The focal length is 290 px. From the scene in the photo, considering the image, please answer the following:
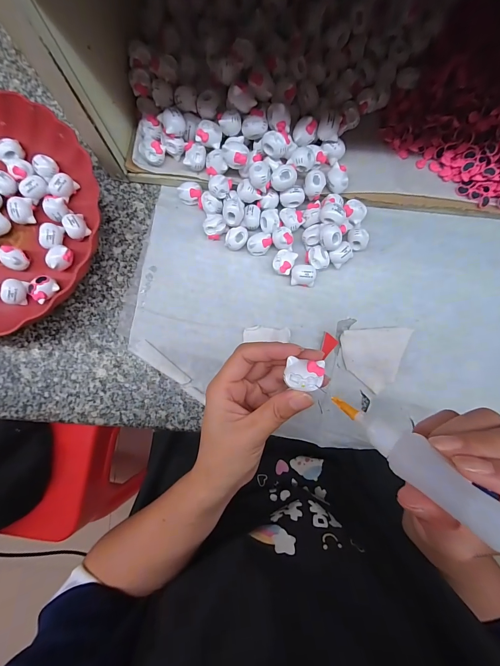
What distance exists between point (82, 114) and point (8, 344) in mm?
231

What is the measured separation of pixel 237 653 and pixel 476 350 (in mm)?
332

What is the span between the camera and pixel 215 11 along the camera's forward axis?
0.312 meters

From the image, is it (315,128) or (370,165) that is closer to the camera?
(315,128)

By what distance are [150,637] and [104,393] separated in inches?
7.67

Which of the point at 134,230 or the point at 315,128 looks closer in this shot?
the point at 315,128

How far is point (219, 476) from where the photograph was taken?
203mm

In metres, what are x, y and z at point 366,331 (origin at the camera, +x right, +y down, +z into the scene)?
(0.121, -0.001, 0.304)

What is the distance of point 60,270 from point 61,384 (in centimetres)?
11.8

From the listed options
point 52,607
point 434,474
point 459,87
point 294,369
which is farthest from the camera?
point 459,87

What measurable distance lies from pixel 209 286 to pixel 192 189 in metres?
0.101

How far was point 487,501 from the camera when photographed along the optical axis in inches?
4.66

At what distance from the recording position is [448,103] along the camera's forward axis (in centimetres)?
30.5

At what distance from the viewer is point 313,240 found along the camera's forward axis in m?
0.305

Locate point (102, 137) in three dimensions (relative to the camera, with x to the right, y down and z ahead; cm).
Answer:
(-13.0, -17.3, 25.8)

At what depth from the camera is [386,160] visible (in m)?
0.317

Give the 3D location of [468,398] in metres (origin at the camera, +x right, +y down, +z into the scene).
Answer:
(0.226, 0.067, 0.303)

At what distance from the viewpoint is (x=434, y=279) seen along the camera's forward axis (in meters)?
0.318

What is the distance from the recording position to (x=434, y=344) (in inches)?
12.22

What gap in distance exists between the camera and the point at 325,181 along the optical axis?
0.298 meters

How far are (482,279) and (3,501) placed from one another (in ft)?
2.606

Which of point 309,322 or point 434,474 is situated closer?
point 434,474

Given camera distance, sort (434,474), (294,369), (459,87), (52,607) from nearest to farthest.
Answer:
(434,474) < (294,369) < (52,607) < (459,87)
